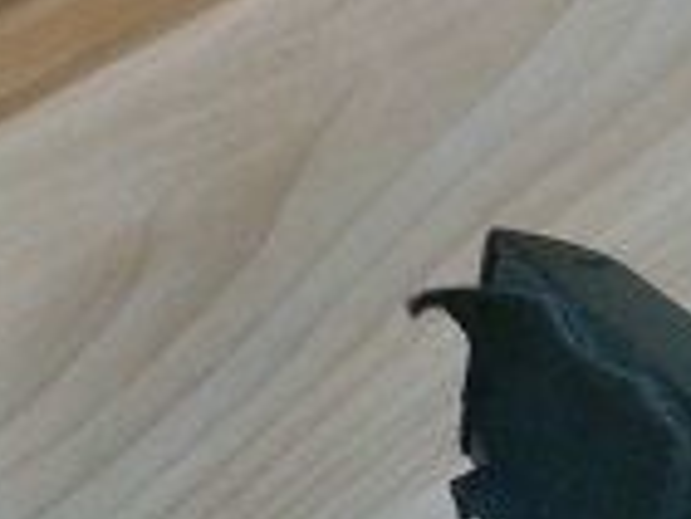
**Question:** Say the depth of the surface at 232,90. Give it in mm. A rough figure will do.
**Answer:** around 258 mm

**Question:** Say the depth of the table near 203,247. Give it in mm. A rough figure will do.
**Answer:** around 238 mm

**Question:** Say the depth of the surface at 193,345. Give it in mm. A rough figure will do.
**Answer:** around 228 mm

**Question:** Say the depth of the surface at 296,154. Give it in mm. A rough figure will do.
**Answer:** around 253 mm

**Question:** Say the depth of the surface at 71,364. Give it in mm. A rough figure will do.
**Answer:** around 221 mm

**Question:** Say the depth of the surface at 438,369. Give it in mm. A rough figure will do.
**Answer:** around 236 mm

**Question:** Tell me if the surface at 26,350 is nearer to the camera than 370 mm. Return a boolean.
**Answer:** true

